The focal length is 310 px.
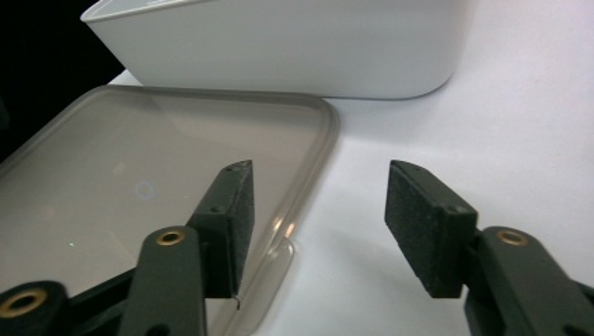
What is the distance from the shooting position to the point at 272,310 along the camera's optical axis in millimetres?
126

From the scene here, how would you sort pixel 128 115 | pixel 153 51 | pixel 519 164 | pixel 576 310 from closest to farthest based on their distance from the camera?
pixel 576 310 < pixel 519 164 < pixel 153 51 < pixel 128 115

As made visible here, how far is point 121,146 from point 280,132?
147 mm

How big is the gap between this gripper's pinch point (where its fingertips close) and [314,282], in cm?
4.4

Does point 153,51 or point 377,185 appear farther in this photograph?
point 153,51

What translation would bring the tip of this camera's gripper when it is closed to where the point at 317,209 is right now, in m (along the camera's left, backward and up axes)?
(-0.002, -0.039, -0.014)

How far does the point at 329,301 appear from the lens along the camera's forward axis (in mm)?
121

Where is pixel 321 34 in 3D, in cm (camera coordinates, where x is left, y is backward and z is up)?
(-1.4, -16.2, 7.1)

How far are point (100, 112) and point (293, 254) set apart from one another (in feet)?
0.912

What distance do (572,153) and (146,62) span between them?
0.295m

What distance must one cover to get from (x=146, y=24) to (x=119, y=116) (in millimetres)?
106

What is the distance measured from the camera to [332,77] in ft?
0.608

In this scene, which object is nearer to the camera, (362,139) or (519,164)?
(519,164)

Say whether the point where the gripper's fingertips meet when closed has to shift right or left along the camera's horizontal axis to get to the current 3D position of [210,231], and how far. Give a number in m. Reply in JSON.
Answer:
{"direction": "left", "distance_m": 0.027}

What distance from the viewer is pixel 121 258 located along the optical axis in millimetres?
171

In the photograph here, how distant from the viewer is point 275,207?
0.156 m

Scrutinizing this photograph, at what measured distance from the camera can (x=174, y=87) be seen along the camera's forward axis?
28.0 cm

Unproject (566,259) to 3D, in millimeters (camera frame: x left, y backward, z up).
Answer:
(-93, -104, -32)

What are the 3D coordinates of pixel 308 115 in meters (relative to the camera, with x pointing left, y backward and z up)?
(-0.008, -0.194, 0.033)

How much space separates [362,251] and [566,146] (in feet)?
0.324

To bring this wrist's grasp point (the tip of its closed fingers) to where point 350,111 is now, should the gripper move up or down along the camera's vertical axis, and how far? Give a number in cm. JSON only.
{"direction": "up", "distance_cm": 4.2}

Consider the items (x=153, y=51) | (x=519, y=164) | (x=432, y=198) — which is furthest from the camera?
(x=153, y=51)

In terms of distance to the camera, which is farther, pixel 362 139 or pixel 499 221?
pixel 362 139

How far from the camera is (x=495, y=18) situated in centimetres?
20.1

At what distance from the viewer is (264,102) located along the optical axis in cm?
22.0

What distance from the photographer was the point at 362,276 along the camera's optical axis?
12.3 centimetres

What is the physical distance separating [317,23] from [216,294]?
14.0cm
